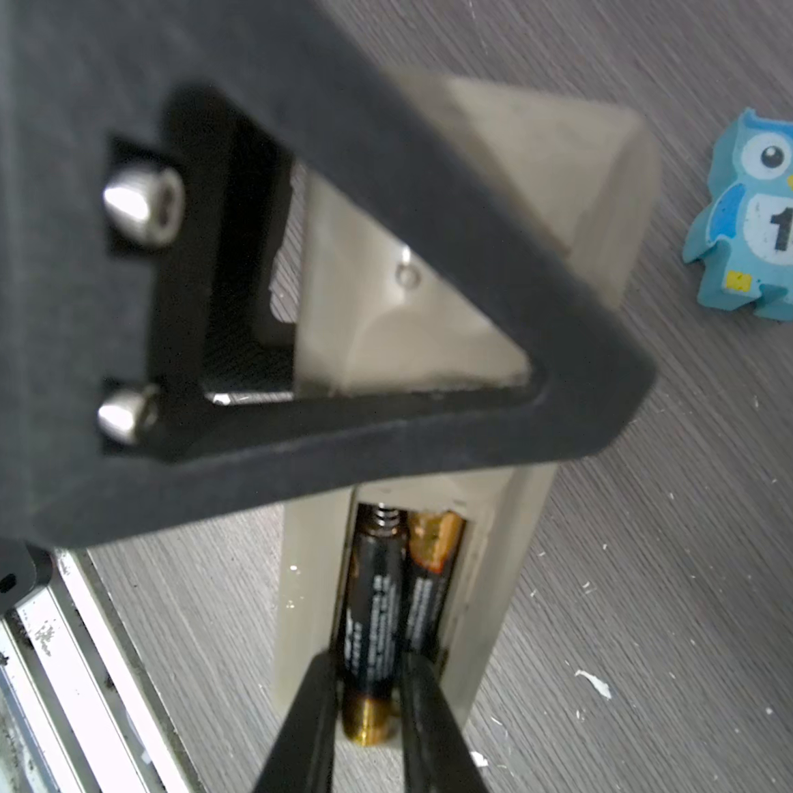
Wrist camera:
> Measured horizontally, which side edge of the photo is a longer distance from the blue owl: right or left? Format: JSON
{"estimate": "left"}
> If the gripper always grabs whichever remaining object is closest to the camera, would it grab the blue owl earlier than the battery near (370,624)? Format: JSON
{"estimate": "no"}
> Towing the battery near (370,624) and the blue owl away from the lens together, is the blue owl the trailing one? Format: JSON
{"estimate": "no"}
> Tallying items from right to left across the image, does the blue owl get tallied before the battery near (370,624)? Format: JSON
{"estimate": "yes"}
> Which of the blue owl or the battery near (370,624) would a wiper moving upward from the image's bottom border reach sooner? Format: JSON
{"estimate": "the battery"}
